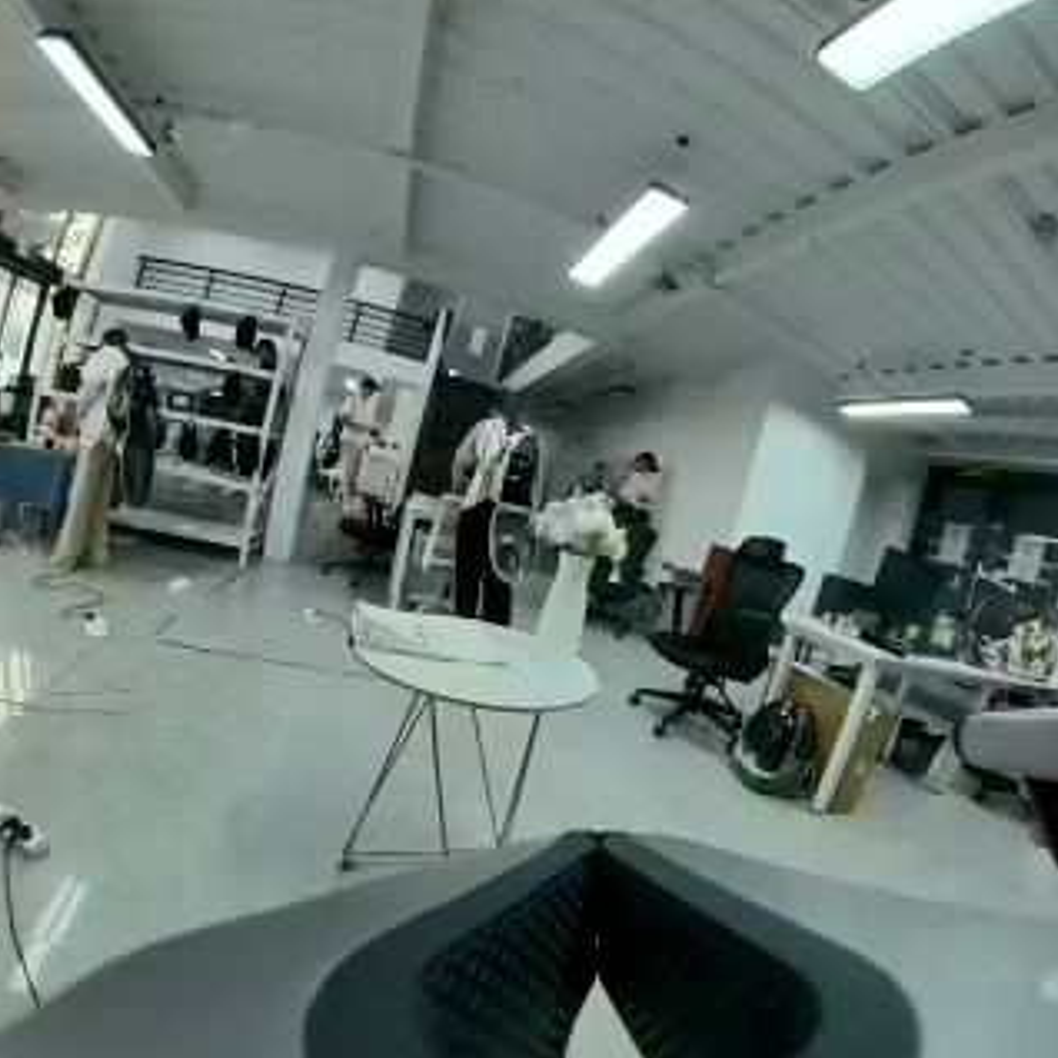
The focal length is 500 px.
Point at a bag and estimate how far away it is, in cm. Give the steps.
Position in the image: (776, 743)
Opposite edges: (730, 748), (816, 748)
Size in the image = 816 - 730 = 86 px
True size ≈ 38.4 cm
Distance from the camera = focal length · true size / size in the image = 500 · 38.4 / 86 = 223.3 cm
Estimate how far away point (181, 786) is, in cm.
110.8
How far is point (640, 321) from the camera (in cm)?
386.0
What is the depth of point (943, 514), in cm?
483.3
